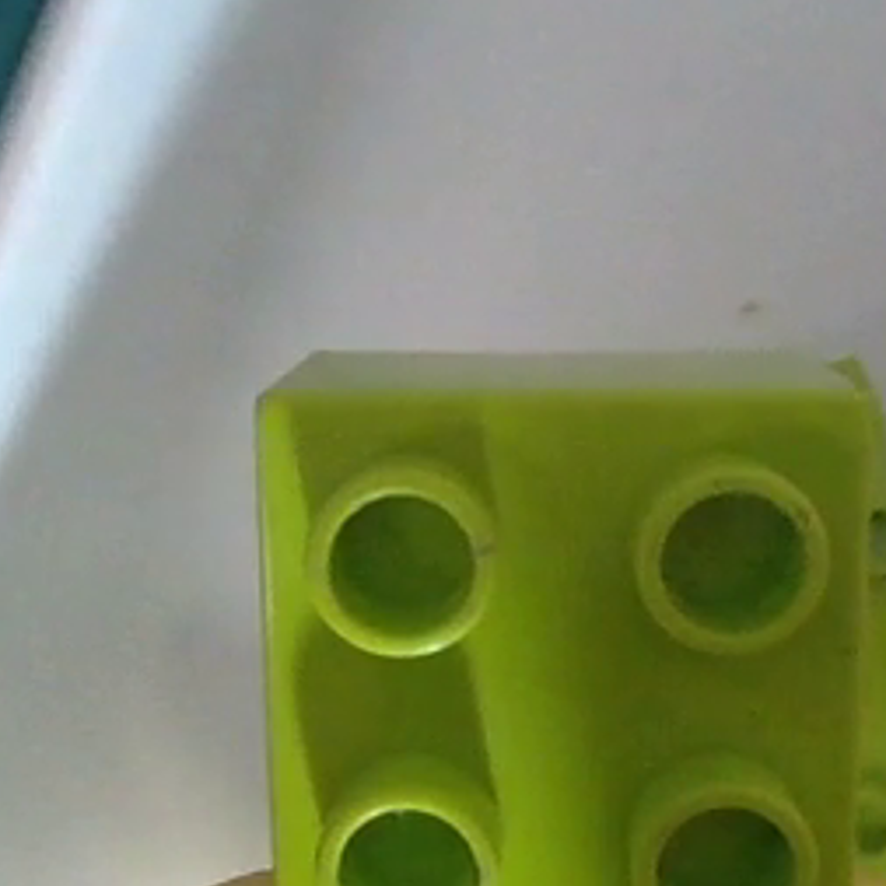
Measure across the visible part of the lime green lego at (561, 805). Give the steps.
Real size ≈ 3.0 cm
Opposite edges: (274, 805), (852, 805)
Size in pixels = 852 − 274 = 578 px
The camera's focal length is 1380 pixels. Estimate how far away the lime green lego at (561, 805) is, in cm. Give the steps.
Distance from the camera = focal length × real size / size in pixels = 1380 × 3.0 / 578 = 7.2 cm
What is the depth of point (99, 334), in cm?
17.2
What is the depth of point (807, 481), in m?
0.068
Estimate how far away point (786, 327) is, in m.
0.203
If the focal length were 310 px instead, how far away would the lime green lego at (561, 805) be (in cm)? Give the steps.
Distance from the camera = focal length × real size / size in pixels = 310 × 3.0 / 578 = 1.6 cm
